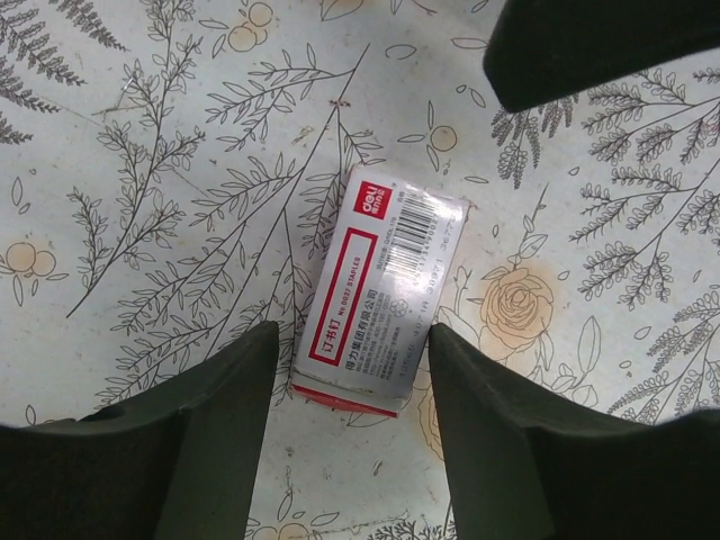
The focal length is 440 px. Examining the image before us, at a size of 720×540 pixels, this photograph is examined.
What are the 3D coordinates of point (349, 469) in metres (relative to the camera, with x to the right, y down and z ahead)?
(-0.005, 0.068, 0.154)

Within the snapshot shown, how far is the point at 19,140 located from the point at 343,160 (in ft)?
0.36

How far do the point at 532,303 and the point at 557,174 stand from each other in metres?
0.05

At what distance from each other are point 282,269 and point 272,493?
7.9 cm

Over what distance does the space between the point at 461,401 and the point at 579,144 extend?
0.355 feet

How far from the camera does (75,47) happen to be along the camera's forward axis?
0.14m

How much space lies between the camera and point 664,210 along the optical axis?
0.16 metres

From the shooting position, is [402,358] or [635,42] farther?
[402,358]

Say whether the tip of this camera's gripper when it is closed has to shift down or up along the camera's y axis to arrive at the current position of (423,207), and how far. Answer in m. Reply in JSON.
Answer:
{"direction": "up", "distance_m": 0.040}

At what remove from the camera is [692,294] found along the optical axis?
15.9 centimetres

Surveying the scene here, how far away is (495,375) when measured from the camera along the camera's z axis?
9.7 centimetres

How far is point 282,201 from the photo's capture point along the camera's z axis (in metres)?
0.15

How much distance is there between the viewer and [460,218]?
0.453ft

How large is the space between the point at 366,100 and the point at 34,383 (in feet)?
0.49

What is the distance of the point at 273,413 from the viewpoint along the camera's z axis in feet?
0.50

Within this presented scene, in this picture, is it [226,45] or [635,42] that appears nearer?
[635,42]

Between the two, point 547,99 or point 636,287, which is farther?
point 636,287

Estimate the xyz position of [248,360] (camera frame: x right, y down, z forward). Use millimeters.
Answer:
(-29, 21, 109)

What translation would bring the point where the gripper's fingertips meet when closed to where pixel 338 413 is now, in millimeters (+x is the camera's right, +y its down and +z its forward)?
(-5, 30, 4)

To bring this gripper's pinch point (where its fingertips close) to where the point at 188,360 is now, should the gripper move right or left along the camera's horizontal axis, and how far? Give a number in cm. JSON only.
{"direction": "left", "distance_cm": 5.6}

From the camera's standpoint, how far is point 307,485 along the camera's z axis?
0.15m

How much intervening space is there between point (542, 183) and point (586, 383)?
0.07m

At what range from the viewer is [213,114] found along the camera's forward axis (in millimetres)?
148

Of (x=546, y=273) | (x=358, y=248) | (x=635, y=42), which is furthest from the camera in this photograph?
(x=546, y=273)

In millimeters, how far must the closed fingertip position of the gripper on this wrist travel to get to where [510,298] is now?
58

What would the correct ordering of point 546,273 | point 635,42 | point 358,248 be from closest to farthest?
1. point 635,42
2. point 358,248
3. point 546,273

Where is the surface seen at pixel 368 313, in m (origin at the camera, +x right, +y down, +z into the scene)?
(0.002, 0.011, 0.134)
